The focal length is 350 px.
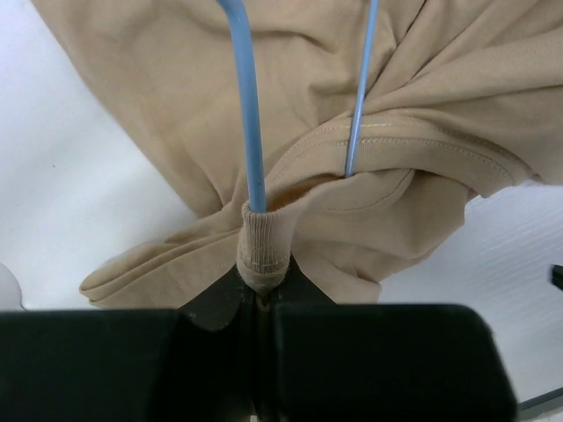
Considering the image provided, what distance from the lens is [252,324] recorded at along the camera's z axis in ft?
0.295

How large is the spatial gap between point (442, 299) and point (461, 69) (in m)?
0.146

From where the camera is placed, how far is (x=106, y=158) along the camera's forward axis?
0.697 ft

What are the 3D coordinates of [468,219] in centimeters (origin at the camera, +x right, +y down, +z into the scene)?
(11.5, 0.5, 21.5)

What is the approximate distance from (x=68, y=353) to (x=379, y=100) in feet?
0.605

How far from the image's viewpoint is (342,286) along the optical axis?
0.204 m

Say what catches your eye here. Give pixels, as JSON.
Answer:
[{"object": "pale-blue hanger", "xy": [251, 115]}]

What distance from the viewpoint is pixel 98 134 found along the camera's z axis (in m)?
0.208

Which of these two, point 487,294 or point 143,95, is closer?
point 143,95

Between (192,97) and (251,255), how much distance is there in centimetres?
13.3

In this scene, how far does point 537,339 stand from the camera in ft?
0.788

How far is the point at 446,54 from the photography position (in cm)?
17.9

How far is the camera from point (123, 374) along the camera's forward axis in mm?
30

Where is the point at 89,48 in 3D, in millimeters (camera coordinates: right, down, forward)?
(-111, -92, 193)

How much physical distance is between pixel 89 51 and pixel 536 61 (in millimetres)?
235

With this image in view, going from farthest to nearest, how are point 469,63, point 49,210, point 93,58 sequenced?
point 49,210 > point 93,58 > point 469,63

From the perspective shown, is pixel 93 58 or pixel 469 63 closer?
pixel 469 63

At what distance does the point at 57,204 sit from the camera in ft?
0.730
